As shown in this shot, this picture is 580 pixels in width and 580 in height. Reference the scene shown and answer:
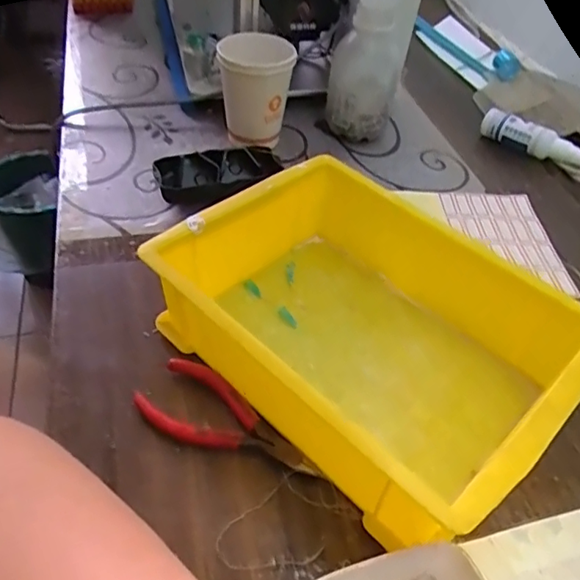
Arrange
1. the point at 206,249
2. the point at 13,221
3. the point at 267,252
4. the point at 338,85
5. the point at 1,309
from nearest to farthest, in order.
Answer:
the point at 206,249, the point at 267,252, the point at 338,85, the point at 13,221, the point at 1,309

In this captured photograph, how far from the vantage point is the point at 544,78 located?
0.694 metres

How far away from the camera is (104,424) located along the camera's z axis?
335mm

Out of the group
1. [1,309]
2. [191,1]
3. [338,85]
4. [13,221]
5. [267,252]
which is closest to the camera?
[267,252]

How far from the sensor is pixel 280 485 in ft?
1.045

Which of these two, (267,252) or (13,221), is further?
(13,221)

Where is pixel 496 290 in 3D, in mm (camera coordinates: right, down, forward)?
(150, 0, 401)

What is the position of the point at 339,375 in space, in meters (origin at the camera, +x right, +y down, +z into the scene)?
(0.034, 0.058, 0.375)

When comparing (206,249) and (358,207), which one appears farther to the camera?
(358,207)

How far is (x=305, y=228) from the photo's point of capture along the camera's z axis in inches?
17.30

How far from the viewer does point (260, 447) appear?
0.331 metres

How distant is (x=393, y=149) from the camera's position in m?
0.594

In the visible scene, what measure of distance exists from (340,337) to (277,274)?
0.081 meters

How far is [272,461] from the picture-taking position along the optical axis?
327 millimetres

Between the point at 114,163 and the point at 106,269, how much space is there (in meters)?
0.156

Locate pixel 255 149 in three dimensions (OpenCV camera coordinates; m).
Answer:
(-0.033, -0.136, 0.534)

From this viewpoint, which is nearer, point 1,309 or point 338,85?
point 338,85

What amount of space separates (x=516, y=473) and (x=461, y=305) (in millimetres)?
181

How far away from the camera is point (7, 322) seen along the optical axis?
54.69 inches

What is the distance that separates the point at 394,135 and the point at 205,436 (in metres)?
0.407

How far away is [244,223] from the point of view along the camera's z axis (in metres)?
0.388

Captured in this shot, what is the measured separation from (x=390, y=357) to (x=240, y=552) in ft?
0.537

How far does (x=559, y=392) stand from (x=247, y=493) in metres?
0.181
